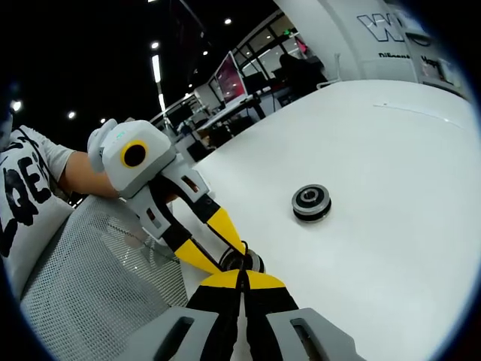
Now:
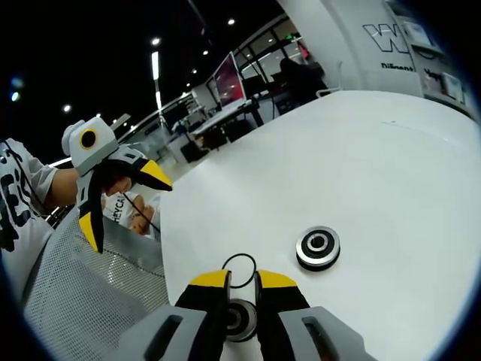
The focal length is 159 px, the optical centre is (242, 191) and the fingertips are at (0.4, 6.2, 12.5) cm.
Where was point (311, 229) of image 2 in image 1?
[304, 187]
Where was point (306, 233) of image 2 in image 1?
[300, 190]
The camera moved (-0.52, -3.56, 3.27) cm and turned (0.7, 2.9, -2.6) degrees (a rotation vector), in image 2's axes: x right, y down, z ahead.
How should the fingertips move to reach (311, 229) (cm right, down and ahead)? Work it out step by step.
In image 1: (304, 187)
Lens distortion: too large to triangulate
Depth ≈ 13.8 cm
Right of the camera ≈ 6.5 cm
Down from the camera ≈ 3.6 cm
From the fingertips = (right, down, depth) − fingertips = (6.5, 3.6, 13.8) − (0.4, 6.2, 12.5) = (6.1, -2.6, 1.3) cm
Would the fingertips close on that exact spot? no
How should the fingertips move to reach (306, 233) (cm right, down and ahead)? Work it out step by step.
In image 1: (300, 190)
Lens distortion: small
Corrected for the turn = (300, 190) rotated by (-0.7, -2.9, 2.6) degrees = (291, 194)
Disparity in y = 194 − 233 = -39 px
Pixels from centre = 194 − 191 = 3 px
Depth = (focal length × move down − pixels from centre × move ahead) / disparity = (159 × (-3.56) − 3 × 3.27) / (-39) = (-566.04 − 9.81) / (-39) = -575.85 / (-39) = 14.8 cm
Right of the camera ≈ 6.4 cm
Down from the camera ≈ 4.3 cm
From the fingertips = (right, down, depth) − fingertips = (6.4, 4.3, 14.8) − (0.4, 6.2, 12.5) = (6.0, -1.9, 2.3) cm
Would the fingertips close on that exact spot? no
